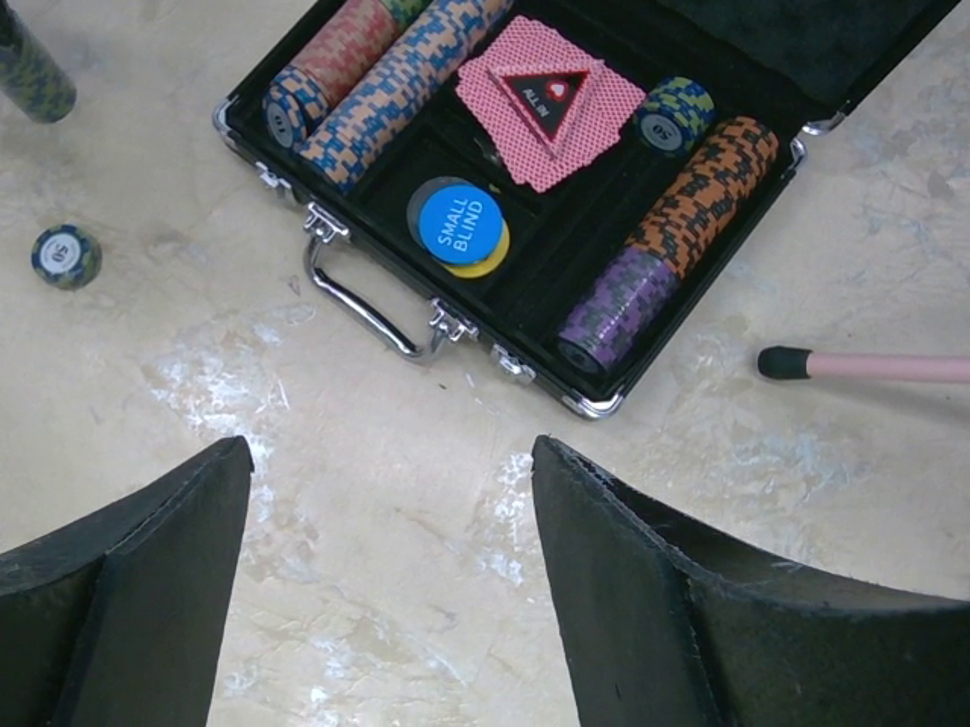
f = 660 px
Could you tell me how far to the left or right the handle located at (356, 306) is from the fingers in cm? Left 2.0 cm.
Lateral offset direction of the blue button relative to the TCP: left or right? Right.
Give the along-axis distance from the fingertip plane to the case located at (790, 59). Answer in cm. 30.4 cm.
Robot self-check: advance 10 cm in gripper direction; still short of the blue button? (yes/no) Yes.
How much left-right adjustment before the fingers are lined up with the case located at (790, 59) in cm? Right 23.0 cm.
